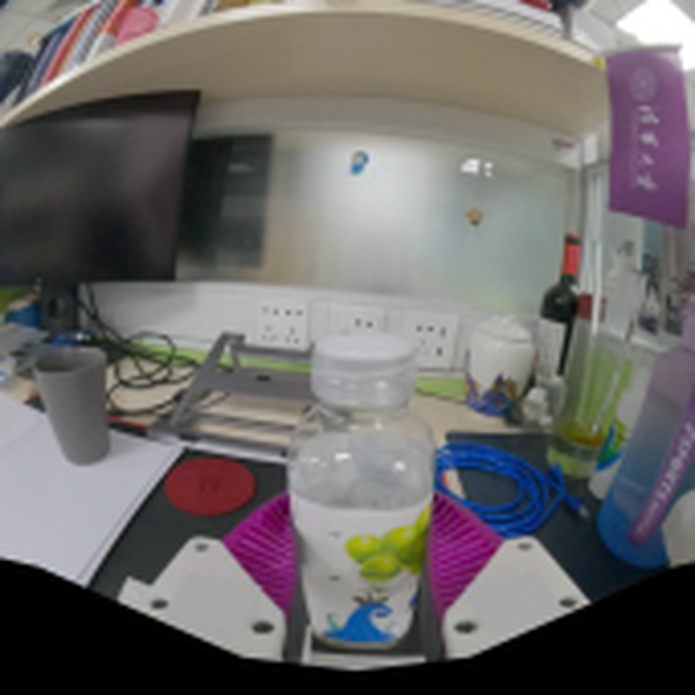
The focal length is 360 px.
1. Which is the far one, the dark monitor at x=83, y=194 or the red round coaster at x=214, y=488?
the dark monitor
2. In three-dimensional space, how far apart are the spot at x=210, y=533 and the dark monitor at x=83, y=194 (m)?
~0.538 m
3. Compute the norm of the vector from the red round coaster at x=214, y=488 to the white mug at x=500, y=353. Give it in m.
~0.374 m
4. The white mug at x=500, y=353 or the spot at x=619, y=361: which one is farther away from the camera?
the white mug at x=500, y=353
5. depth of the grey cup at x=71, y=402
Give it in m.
~0.244 m
